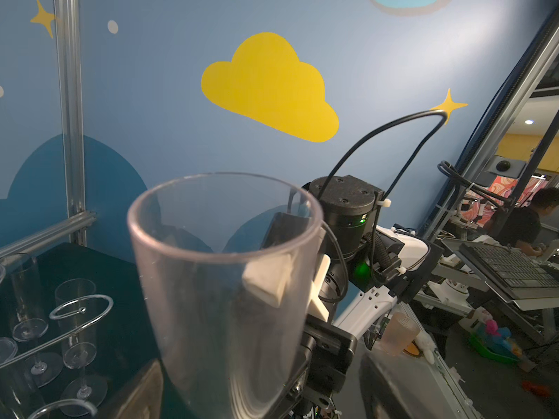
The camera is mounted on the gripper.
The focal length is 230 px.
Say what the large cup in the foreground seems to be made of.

It seems to be made of clear plastic or glass.

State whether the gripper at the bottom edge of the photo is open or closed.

The gripper appears to be open, with its blurry fingers apart on either side of the cup.

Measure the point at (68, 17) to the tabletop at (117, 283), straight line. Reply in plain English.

Somewhere around 61.5 centimetres.

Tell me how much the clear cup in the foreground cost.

I can't tell the cup's price from a photo.

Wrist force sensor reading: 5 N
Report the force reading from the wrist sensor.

The wrist force sensor reads 5 N.

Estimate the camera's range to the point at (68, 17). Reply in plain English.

54.5 centimetres.

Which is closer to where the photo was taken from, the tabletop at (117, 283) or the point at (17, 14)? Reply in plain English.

I'd say the point at (17, 14).

